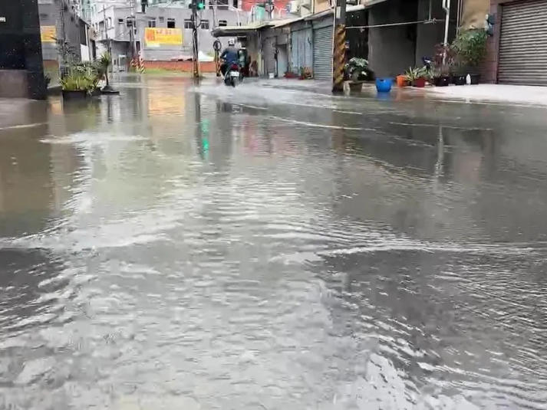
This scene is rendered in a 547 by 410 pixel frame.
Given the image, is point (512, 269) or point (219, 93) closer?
point (512, 269)

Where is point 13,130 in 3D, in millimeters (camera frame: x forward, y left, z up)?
(8062, 3367, 965)

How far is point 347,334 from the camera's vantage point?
6.86 feet

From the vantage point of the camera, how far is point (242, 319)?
2215mm

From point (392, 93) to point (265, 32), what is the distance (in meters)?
26.9

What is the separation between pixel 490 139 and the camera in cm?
691

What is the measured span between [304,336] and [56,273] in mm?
1231

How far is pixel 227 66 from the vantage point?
79.2ft

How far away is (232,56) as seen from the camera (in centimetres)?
2381

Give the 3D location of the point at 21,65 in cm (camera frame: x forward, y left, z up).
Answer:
(1513, 612, 340)

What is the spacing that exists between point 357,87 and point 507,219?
55.3 ft

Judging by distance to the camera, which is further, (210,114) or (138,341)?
(210,114)

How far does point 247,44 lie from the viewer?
48187 mm

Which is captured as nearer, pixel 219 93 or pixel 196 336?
pixel 196 336

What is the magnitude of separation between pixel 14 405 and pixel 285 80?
3213 cm

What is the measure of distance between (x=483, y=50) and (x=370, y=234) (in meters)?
18.3

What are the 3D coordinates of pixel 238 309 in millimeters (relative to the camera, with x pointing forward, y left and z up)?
(2304, 130, -395)

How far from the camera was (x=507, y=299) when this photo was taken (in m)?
2.36

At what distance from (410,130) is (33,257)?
595 centimetres

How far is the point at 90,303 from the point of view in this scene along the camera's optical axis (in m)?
2.38

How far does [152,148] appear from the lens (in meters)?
6.33

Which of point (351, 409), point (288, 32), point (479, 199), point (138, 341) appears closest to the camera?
point (351, 409)

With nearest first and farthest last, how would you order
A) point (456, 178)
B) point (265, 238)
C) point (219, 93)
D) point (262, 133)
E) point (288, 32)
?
1. point (265, 238)
2. point (456, 178)
3. point (262, 133)
4. point (219, 93)
5. point (288, 32)
